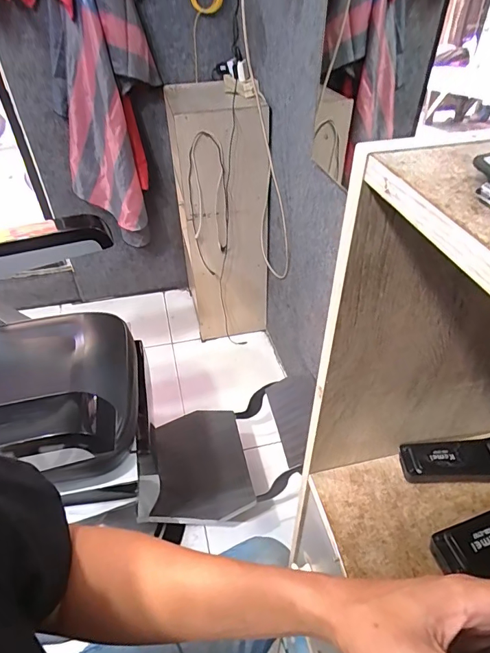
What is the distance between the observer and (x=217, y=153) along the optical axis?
1341 mm

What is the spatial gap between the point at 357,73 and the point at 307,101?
64.0cm

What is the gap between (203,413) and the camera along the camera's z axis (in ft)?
4.296

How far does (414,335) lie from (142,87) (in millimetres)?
1453

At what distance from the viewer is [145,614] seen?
1.078ft

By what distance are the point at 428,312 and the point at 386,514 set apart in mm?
193

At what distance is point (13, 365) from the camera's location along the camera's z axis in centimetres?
95.8

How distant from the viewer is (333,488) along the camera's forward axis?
38.4 cm

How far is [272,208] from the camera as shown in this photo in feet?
4.761

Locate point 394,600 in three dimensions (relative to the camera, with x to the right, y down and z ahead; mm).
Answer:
(91, 168, 254)

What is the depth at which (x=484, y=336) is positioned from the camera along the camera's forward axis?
1.029ft

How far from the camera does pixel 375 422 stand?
0.360 meters

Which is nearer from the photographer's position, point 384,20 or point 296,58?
point 296,58

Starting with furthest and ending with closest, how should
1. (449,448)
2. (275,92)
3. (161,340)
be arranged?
(161,340) > (275,92) > (449,448)

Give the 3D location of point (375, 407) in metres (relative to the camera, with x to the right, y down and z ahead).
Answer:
(0.107, 0.066, 0.344)

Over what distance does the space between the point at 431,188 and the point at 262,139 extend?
1267mm

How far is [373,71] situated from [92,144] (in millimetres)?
1031

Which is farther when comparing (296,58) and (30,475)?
(296,58)

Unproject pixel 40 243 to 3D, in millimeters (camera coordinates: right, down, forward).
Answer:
(-446, -182, 912)

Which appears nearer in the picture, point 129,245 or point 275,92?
point 275,92

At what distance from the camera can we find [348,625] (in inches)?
10.14

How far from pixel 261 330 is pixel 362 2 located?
1.173m

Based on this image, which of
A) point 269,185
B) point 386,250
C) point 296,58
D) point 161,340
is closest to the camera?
point 386,250
